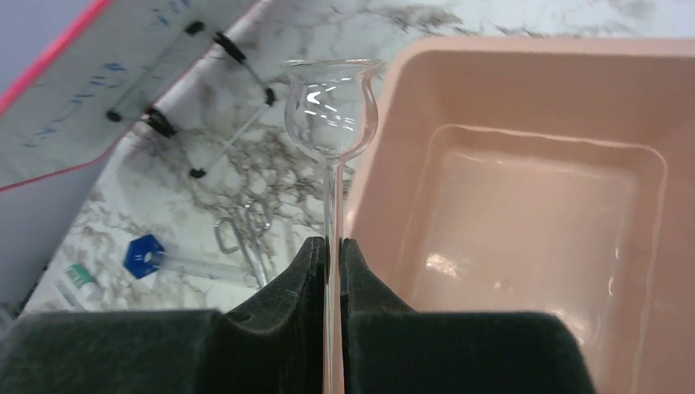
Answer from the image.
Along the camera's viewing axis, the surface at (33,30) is 488 mm out.
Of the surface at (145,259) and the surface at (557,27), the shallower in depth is the surface at (557,27).
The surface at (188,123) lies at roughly 536 mm from the camera.
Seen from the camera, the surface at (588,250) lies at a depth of 305 mm.
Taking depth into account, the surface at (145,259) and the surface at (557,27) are 537 mm apart.
